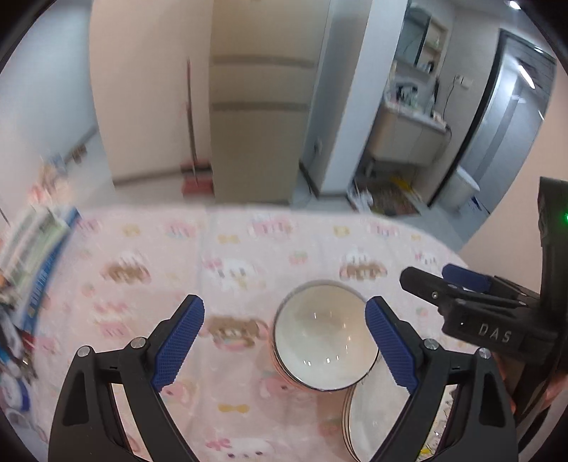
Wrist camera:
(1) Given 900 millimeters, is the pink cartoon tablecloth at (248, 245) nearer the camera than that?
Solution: yes
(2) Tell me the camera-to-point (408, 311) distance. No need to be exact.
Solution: 316 millimeters
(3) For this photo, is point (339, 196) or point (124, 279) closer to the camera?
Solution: point (124, 279)
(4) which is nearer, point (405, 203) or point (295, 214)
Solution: point (295, 214)
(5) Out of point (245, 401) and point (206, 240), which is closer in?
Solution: point (245, 401)
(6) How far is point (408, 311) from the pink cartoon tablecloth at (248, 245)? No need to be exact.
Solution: 302 millimeters
